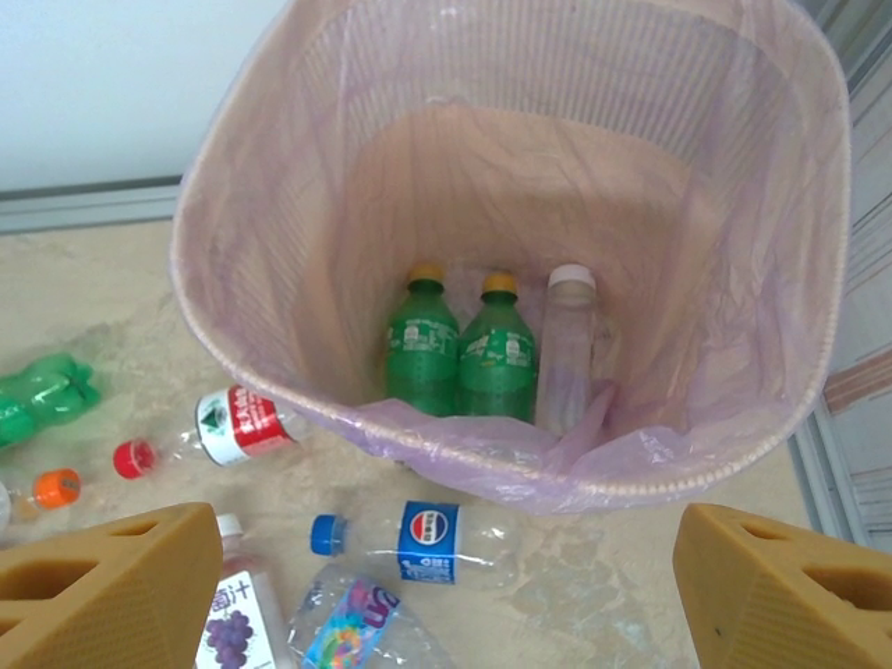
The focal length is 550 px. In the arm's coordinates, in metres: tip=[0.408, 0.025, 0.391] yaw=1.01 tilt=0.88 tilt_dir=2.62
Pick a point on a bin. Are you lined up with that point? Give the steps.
Bin: pixel (252, 181)
Spot straight below the gripper: (471, 560)
Error right in the picture ≈ -0.095 m
Error up in the picture ≈ 0.157 m
Picture right, in the arm's axes = (cos(yaw), sin(yaw)) = (cos(1.01), sin(1.01)) = (0.532, 0.847)
Picture up, in the arm's axes = (-sin(yaw), cos(yaw)) = (-0.847, 0.532)
Move = error right × picture right + error up × picture up = -0.095 × (0.532, 0.847) + 0.157 × (-0.847, 0.532) = (-0.184, 0.003) m
New position = tip + move = (0.408, 0.025) + (-0.184, 0.003) = (0.224, 0.028) m
Length of the move = √((-0.184)² + 0.003²) = 0.184 m
Lined up (within 0.02 m)? 0.184 ≥ 0.02, so no
